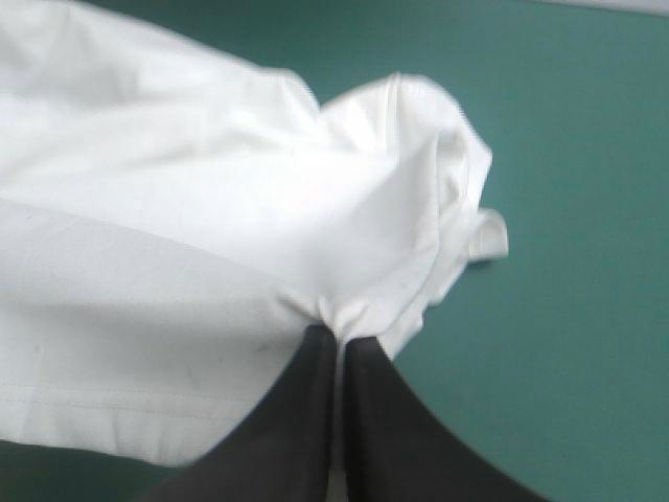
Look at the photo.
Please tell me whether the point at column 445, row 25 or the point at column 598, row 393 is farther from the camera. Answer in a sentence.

The point at column 445, row 25 is more distant.

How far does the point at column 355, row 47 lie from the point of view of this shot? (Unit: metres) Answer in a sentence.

It's 0.365 m away.

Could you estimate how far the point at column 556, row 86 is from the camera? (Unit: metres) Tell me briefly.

Somewhere near 0.354 m.

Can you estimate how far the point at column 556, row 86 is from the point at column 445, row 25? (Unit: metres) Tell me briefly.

About 0.088 m.

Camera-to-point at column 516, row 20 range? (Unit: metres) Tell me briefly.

Around 0.376 m.

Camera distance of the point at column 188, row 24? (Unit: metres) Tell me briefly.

Close to 0.369 m.

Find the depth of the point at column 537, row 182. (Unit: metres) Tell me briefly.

0.327 m from the camera.

